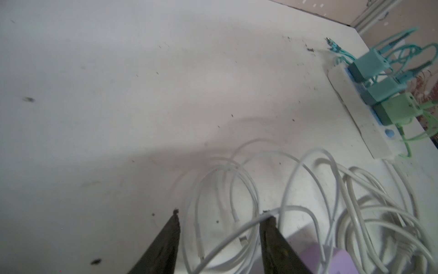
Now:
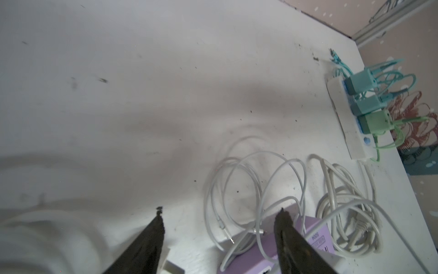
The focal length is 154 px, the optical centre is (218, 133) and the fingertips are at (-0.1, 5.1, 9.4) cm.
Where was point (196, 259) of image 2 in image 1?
out of view
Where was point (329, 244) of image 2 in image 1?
out of view
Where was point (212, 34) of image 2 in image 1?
[178, 35]
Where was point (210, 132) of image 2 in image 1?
[175, 146]
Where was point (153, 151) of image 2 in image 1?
[92, 181]
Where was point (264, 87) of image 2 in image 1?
[248, 86]
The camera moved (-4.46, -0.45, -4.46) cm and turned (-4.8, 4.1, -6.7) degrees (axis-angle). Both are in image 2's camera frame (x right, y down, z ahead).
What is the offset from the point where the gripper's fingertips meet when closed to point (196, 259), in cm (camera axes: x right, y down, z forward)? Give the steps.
Same point in image 1: out of view, so can't triangulate
Depth ~ 15.6 cm
Right of the camera ~ -2.2 cm
Down from the camera ~ 11.9 cm
Offset = (right, down, depth) - fingertips = (-2.2, 11.9, 15.6) - (-0.1, 5.1, 9.4) = (-2.1, 6.8, 6.2) cm
Between the fingers? no
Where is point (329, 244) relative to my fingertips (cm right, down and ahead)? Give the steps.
Same point in image 1: out of view, so can't triangulate
Depth ~ 20.8 cm
Right of the camera ~ 15.1 cm
Down from the camera ~ 14.1 cm
Offset = (right, down, depth) - fingertips = (15.1, 14.1, 20.8) - (-0.1, 5.1, 9.4) = (15.2, 9.0, 11.4) cm
Between the fingers? no
